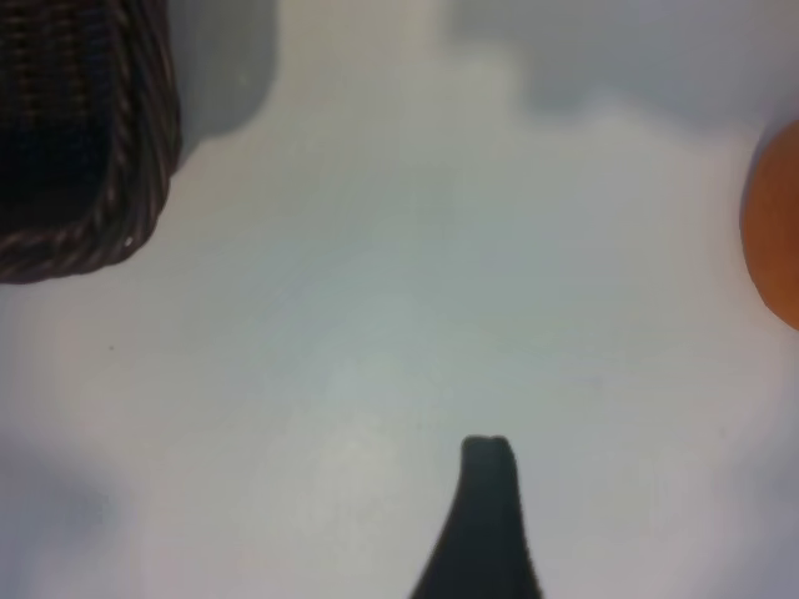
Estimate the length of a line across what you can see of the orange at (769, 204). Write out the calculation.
Physical size: about 6.2 cm
Opposite edges: (769, 126), (769, 308)
Size in pixels = 308 - 126 = 182 px
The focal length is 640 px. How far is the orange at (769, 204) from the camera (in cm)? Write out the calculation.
Depth = focal length * physical size / size in pixels = 640 * 6.2 / 182 = 21.8 cm
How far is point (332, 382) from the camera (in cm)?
23.3
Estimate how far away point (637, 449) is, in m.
0.228
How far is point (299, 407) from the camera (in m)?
0.234
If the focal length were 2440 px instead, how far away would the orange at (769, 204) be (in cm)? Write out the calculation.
Depth = focal length * physical size / size in pixels = 2440 * 6.2 / 182 = 83.1 cm
